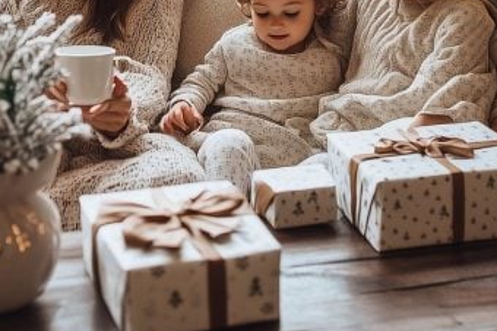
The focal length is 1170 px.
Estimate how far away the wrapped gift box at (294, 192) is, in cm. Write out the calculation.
Endpoints: (250, 197), (336, 197)
Actual size ≈ 12.5 cm
Apparent size = 336 - 250 = 86 px
Depth = focal length * actual size / apparent size = 1170 * 12.5 / 86 = 170.1 cm
